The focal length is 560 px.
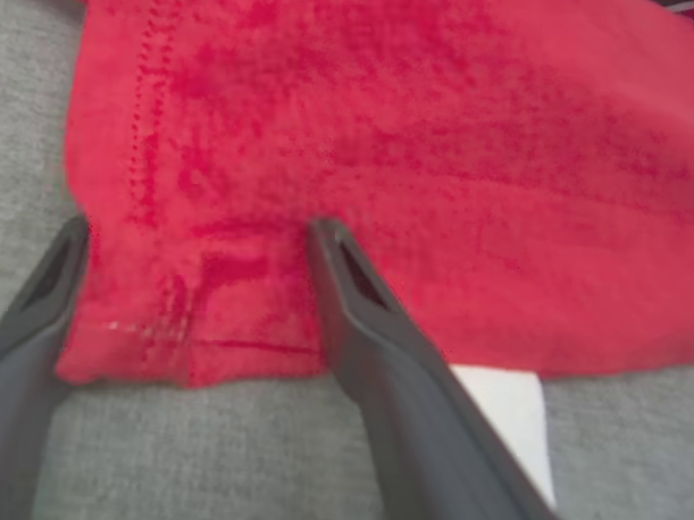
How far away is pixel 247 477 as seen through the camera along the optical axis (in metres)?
0.089

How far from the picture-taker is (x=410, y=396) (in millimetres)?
76

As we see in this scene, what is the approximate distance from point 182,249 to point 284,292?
0.068 ft

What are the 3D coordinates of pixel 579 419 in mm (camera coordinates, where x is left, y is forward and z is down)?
(-43, 121, 30)

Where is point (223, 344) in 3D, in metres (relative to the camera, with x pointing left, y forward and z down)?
(0.021, 0.095, 0.015)

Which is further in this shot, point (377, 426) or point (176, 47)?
point (176, 47)

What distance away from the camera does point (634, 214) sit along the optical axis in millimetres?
134

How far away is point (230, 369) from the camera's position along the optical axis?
95mm

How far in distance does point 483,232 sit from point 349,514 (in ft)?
0.198

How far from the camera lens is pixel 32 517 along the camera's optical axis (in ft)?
0.244

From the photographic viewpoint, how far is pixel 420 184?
0.118 m

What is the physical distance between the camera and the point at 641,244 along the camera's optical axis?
5.32 inches

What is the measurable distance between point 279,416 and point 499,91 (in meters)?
0.077

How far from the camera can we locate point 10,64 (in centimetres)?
10.2

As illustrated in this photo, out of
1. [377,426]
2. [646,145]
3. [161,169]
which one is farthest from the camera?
[646,145]

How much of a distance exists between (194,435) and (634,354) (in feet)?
0.301

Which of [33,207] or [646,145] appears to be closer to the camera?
[33,207]

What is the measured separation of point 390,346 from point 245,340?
0.091ft

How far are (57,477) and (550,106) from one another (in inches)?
4.47

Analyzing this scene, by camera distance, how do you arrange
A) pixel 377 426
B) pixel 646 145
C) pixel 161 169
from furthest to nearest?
pixel 646 145 → pixel 161 169 → pixel 377 426

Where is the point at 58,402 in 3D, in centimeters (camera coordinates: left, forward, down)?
(4.2, 7.8, 2.1)

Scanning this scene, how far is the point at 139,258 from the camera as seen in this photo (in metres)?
0.092

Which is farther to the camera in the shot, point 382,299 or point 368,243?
point 368,243
